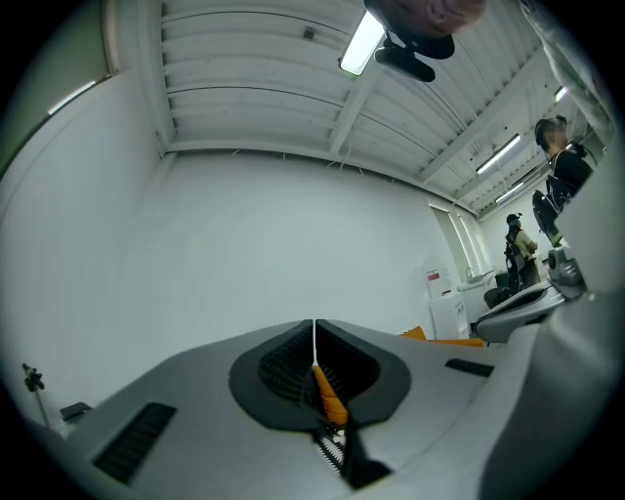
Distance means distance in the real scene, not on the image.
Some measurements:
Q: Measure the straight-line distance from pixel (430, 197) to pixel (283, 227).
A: 3.092 meters
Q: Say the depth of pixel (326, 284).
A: 1.081 meters
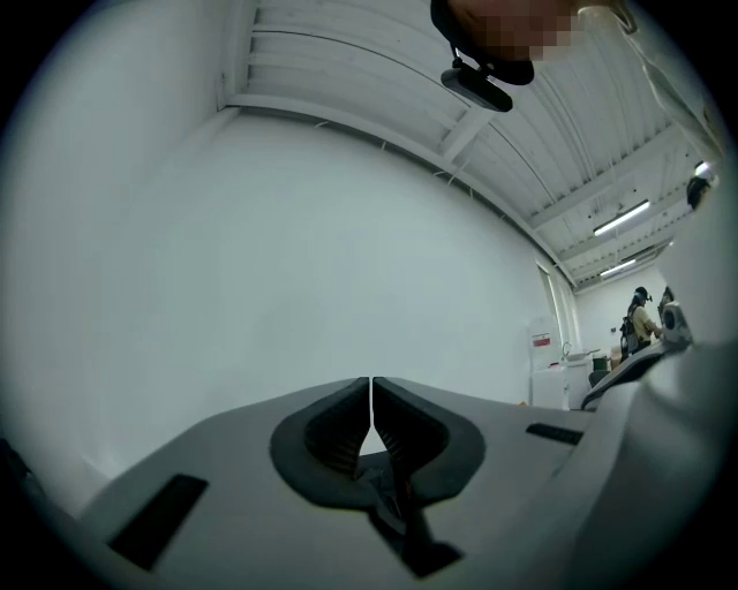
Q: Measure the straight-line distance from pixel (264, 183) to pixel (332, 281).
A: 0.614 meters
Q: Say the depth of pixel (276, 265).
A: 0.611 meters
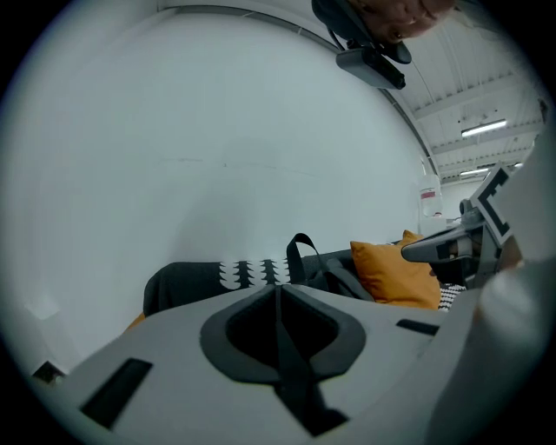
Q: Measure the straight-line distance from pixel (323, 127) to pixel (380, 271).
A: 0.589 meters
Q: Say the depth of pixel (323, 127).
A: 0.481 meters
